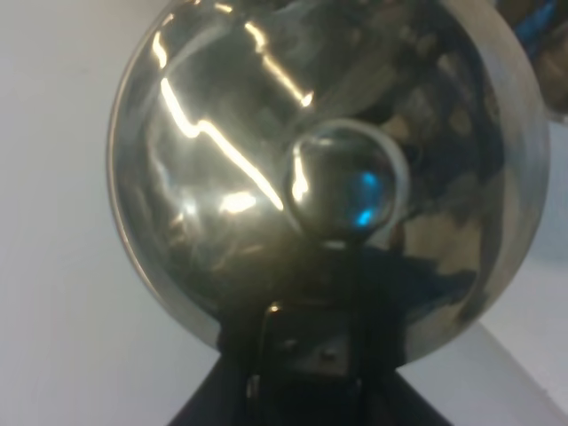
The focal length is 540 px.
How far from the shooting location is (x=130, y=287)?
37.2 centimetres

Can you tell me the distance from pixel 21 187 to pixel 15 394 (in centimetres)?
13.9

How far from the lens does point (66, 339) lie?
1.207ft

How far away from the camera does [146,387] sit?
36.6 centimetres

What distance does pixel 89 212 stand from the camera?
37.6 centimetres

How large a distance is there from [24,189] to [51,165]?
0.025 metres

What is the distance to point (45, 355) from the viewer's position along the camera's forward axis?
1.202 feet

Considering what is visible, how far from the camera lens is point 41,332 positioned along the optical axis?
368mm

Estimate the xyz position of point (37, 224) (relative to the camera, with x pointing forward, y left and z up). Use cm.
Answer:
(37.4, 16.9, -1.0)

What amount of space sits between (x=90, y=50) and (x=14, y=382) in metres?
0.234

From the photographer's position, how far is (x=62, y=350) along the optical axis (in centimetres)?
36.7

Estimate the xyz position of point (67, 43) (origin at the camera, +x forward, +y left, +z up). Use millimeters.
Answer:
(385, 152, 118)

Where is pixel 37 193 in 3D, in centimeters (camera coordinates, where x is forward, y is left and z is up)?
(37.6, 17.0, 1.2)

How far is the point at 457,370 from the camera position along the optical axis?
36.0 cm

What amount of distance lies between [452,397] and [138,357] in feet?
0.690

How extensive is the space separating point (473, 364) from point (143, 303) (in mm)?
226

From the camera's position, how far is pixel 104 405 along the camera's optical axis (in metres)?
0.364

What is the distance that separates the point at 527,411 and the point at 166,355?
0.789 ft
